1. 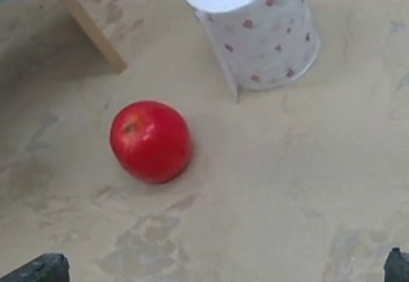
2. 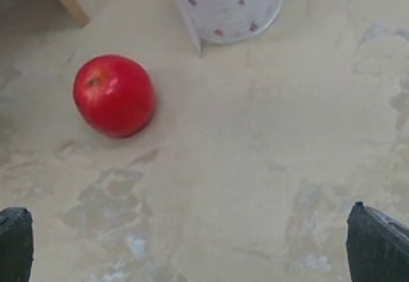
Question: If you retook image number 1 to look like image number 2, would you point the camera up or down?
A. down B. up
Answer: A

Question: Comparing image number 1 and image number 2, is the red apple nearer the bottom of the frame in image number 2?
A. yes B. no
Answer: B

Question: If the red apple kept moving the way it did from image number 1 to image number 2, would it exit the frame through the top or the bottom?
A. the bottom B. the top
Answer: B

